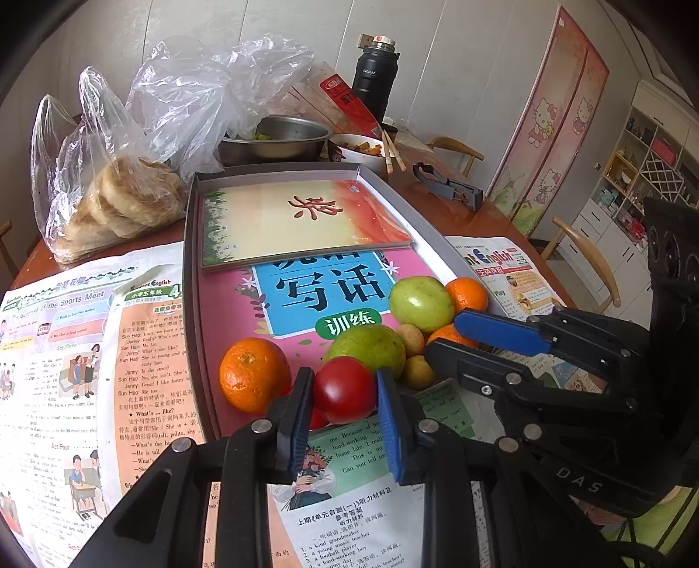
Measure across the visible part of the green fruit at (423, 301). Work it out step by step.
Actual span ≈ 4.1 cm
Edges: (394, 316), (446, 291)
Span in pixels = √((446 − 394)² + (316 − 291)²) = 58 px
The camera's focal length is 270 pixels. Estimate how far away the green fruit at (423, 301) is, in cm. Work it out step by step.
Distance from the camera = focal length × actual span ÷ span in pixels = 270 × 4.1 ÷ 58 = 19.1 cm
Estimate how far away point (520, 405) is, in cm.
8.2
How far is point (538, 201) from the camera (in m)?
1.641
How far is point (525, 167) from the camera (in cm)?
136.6
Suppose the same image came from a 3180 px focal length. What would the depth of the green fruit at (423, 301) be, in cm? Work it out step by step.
Distance from the camera = focal length × actual span ÷ span in pixels = 3180 × 4.1 ÷ 58 = 224.8 cm
